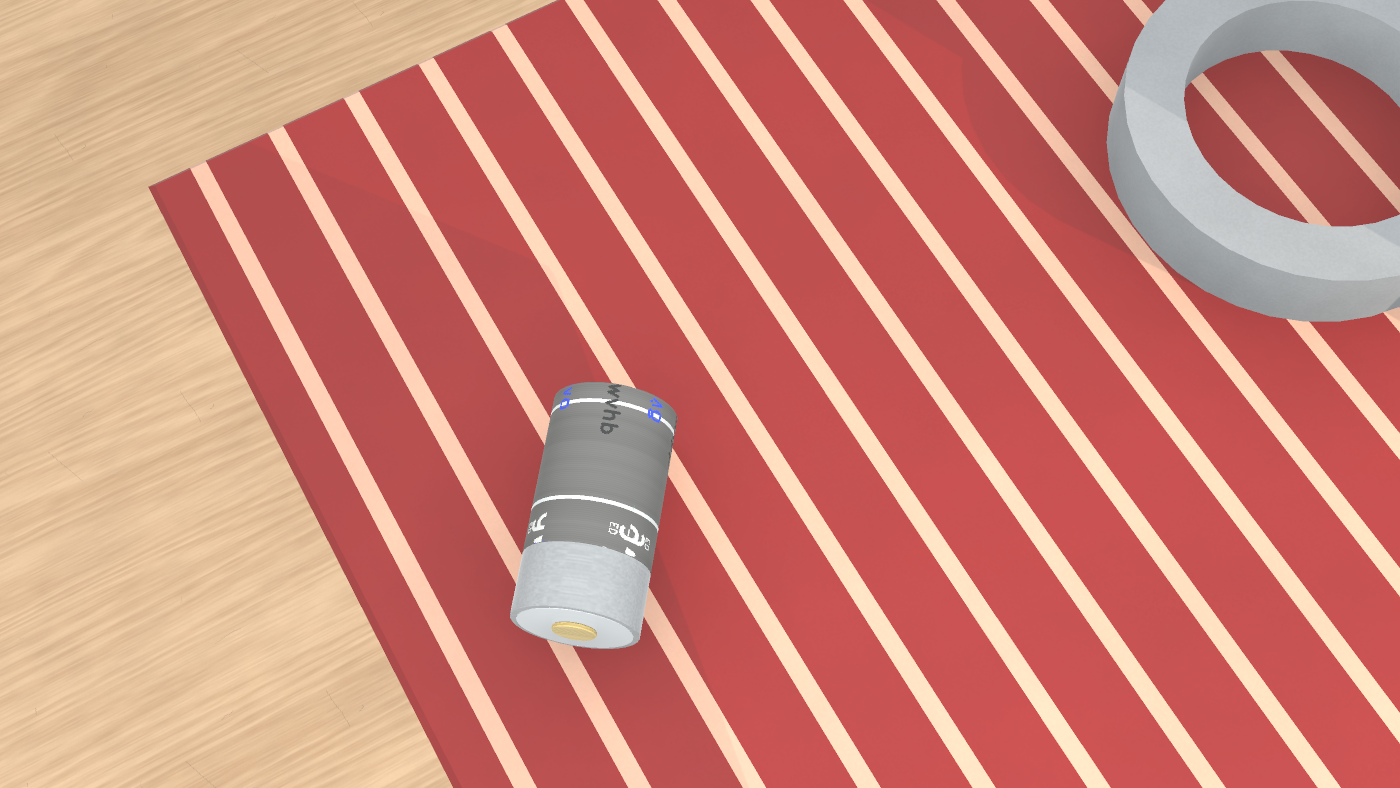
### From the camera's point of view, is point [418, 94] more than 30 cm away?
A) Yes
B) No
A

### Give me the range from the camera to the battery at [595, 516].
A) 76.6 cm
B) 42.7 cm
B

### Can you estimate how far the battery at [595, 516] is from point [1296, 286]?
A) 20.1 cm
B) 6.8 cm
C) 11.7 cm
A

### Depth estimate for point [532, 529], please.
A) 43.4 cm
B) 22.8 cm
A

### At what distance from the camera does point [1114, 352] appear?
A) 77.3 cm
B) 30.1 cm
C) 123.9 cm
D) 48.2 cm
D

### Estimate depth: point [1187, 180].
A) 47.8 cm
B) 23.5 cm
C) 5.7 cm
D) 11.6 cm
A

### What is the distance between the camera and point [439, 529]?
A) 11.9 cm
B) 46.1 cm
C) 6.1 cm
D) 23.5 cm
B

